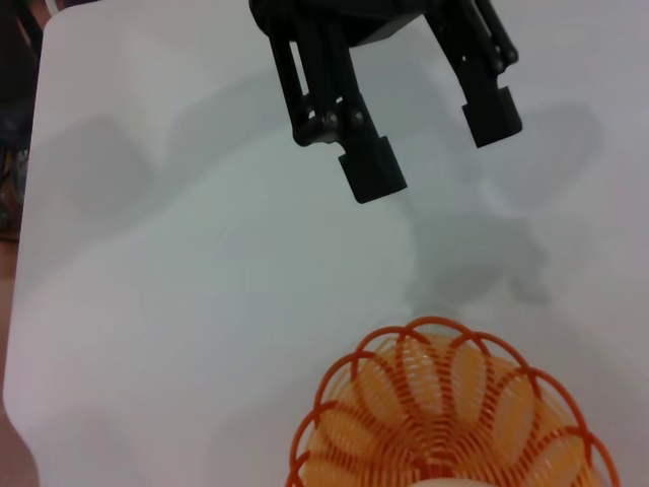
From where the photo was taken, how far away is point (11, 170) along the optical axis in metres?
1.562

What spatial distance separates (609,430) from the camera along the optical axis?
31.6cm

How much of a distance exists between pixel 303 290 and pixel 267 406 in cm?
7.4

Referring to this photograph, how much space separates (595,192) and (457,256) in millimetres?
107

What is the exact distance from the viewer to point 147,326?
366mm

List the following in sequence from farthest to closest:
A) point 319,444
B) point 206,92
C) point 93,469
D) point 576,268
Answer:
1. point 206,92
2. point 576,268
3. point 93,469
4. point 319,444

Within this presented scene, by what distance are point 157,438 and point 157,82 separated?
0.294 metres

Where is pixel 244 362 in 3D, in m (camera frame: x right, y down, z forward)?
(-0.049, 0.066, 0.347)

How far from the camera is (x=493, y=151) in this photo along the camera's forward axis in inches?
17.07

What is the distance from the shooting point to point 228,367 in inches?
13.63

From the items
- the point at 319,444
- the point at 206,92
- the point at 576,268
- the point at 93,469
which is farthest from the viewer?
the point at 206,92

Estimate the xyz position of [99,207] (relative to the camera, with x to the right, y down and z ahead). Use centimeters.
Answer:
(-15.8, -2.6, 42.3)

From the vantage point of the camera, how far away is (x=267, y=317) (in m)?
0.364

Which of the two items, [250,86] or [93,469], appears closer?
[93,469]

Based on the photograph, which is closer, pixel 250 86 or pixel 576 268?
pixel 576 268

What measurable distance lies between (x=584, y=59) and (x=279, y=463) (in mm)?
382

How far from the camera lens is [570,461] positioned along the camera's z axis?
25.5 cm

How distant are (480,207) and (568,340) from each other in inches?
4.08

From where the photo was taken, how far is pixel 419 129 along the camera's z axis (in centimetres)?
45.0

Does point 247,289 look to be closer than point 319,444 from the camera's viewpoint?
No

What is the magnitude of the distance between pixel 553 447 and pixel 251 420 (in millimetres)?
151

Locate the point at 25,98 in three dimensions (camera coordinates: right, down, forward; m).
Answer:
(-0.727, -0.349, 1.476)

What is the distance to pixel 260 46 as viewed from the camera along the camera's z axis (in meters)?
0.518
